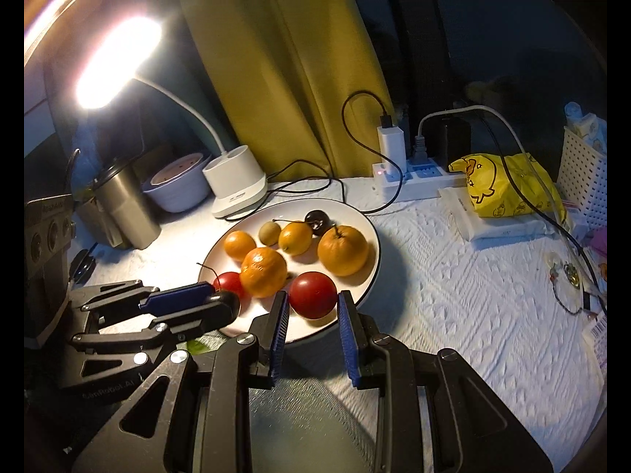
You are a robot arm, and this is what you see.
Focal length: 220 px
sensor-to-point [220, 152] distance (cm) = 35.4
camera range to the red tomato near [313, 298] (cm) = 11.4
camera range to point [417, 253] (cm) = 19.9
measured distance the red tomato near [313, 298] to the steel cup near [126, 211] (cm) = 36.3
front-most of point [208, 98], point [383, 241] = point [383, 241]
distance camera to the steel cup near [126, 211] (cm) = 28.0
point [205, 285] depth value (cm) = 15.0
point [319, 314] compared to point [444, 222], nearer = point [319, 314]
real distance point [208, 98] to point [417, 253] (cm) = 39.6
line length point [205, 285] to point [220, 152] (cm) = 28.9
